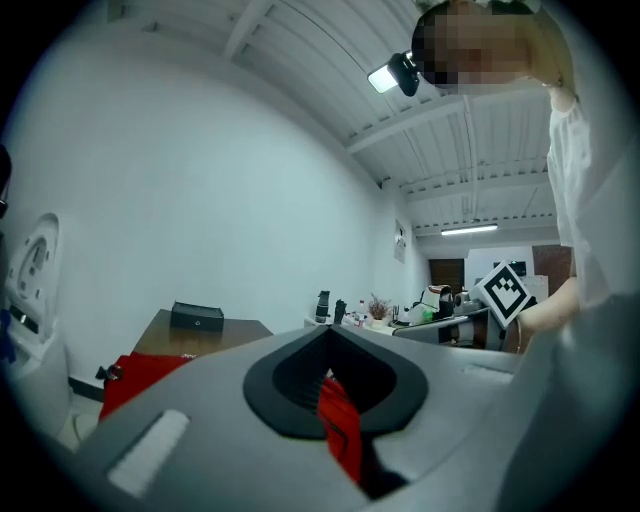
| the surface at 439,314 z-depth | 145 centimetres. |
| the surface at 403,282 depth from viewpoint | 211 centimetres. |
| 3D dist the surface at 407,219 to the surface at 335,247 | 175 centimetres. |
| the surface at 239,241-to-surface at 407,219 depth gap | 154 centimetres. |
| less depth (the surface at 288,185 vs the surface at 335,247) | The surface at 288,185. |
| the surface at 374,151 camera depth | 176 centimetres. |
